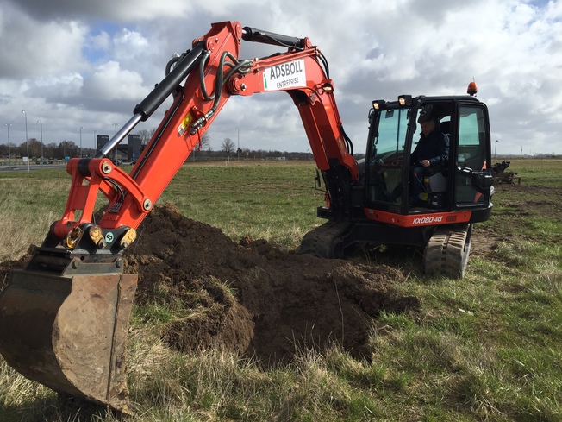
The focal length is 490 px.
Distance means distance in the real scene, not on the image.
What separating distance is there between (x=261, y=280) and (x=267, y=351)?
934 mm

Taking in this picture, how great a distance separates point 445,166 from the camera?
7.20m

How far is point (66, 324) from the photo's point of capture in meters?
3.04

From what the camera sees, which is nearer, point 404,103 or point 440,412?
point 440,412

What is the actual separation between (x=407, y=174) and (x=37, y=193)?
17338 millimetres

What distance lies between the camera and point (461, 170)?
284 inches

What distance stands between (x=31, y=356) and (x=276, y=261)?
4087 millimetres

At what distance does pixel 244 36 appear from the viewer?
18.5 feet

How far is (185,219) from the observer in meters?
6.79

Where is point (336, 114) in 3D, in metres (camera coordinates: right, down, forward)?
(0.86, -1.49, 7.54)

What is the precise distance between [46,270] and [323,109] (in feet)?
15.8

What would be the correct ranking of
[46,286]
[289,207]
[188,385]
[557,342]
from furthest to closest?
[289,207], [557,342], [188,385], [46,286]

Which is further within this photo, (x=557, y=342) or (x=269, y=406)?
(x=557, y=342)

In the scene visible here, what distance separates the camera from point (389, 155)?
7.42m

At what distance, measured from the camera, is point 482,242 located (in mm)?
9648

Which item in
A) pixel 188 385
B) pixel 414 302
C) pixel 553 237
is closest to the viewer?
pixel 188 385

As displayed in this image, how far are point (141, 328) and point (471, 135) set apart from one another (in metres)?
5.48

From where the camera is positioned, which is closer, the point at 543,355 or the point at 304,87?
the point at 543,355

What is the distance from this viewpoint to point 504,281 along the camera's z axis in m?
6.63

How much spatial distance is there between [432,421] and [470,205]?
4627mm

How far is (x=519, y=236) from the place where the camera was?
1010 centimetres

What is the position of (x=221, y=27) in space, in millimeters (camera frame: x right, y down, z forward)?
(-620, -1901, 5055)

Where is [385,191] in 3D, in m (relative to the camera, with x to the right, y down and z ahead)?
(1.60, -0.30, 7.46)
